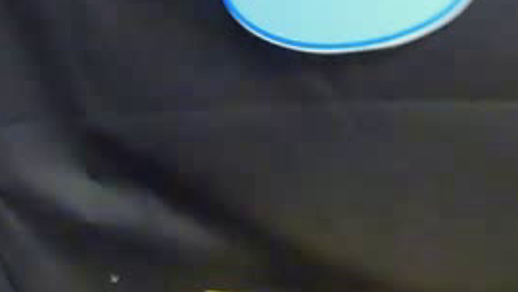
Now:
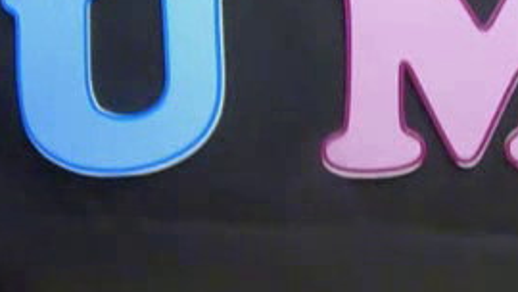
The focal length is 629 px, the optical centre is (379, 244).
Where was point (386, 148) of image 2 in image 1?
out of view
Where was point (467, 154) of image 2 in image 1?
out of view
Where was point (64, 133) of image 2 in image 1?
[279, 7]
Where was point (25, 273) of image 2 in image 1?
[244, 175]
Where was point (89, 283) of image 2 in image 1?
[324, 182]
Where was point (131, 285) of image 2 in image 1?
[378, 182]
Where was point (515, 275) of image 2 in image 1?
out of view
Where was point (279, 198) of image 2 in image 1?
out of view
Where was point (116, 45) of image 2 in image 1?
out of view
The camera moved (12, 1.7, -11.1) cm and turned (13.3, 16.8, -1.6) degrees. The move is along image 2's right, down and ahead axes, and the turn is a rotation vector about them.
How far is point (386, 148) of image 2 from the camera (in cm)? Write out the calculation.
In image 1: out of view, so can't triangulate
Depth by eye ≈ 68.8 cm
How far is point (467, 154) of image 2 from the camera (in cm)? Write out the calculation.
In image 1: out of view, so can't triangulate
Depth by eye ≈ 68.4 cm
